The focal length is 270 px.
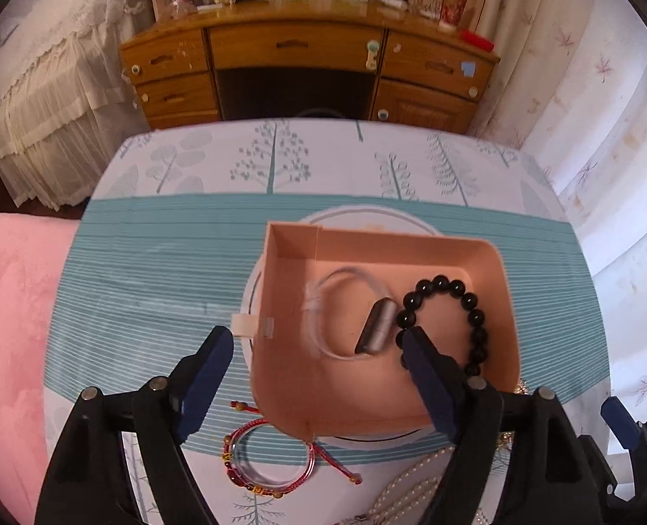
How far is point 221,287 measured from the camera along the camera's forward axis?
201 mm

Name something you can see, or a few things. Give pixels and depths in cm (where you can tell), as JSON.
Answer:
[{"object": "black bead bracelet", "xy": [469, 307]}, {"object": "red cord bracelet", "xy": [266, 463]}, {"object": "pink open box", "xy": [283, 285], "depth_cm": 19.7}, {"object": "pearl necklace", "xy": [412, 492]}]

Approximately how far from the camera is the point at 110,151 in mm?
717

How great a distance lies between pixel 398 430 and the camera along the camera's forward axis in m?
0.13

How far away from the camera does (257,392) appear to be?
0.12 m

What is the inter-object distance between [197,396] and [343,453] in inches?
5.22

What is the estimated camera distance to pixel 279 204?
240 millimetres

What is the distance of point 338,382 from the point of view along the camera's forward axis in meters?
0.17

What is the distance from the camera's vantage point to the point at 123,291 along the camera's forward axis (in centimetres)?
19.1

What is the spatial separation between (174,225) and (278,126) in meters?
0.18

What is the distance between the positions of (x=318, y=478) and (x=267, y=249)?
16.5cm

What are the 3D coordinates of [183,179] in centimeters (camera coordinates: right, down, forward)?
(-15.2, -9.0, 25.1)

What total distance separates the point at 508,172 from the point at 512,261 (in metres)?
0.16

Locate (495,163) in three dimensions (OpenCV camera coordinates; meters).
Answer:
(0.245, -0.139, 0.301)

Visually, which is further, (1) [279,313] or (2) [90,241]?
(2) [90,241]

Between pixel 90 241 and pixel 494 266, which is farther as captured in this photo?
pixel 90 241

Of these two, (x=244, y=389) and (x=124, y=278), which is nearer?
(x=244, y=389)

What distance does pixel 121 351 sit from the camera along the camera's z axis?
0.17m
